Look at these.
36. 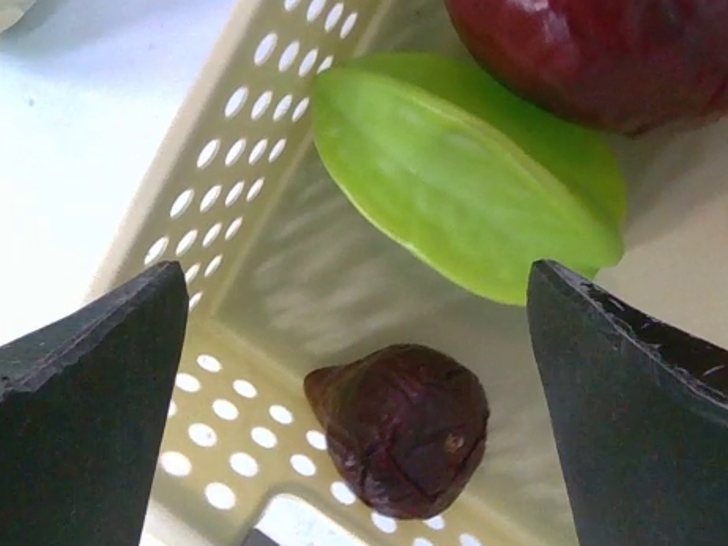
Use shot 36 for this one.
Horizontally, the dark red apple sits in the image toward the right.
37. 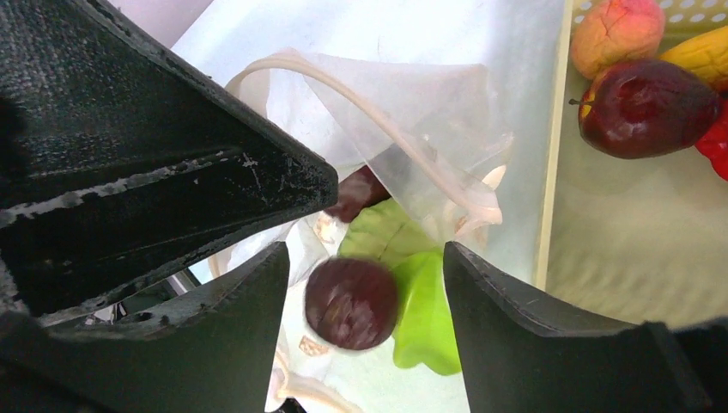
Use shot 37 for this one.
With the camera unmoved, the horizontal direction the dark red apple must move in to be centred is left.
